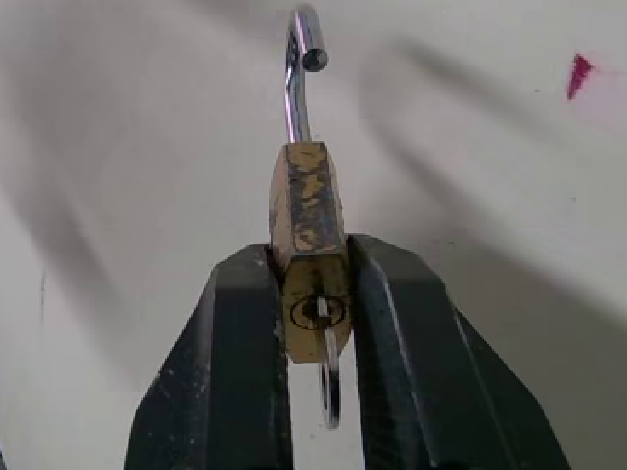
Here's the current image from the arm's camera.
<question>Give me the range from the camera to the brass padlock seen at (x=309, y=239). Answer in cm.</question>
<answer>Around 9.2 centimeters.</answer>
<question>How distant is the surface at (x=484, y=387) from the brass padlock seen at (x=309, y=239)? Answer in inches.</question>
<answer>Around 1.3 inches.</answer>
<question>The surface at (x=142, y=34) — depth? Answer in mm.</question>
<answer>Around 176 millimeters.</answer>
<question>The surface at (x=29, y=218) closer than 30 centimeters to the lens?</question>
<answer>Yes.</answer>
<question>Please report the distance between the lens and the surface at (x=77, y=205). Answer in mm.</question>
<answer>Around 182 millimeters.</answer>
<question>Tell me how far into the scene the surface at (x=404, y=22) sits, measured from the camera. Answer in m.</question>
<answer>Around 0.124 meters.</answer>
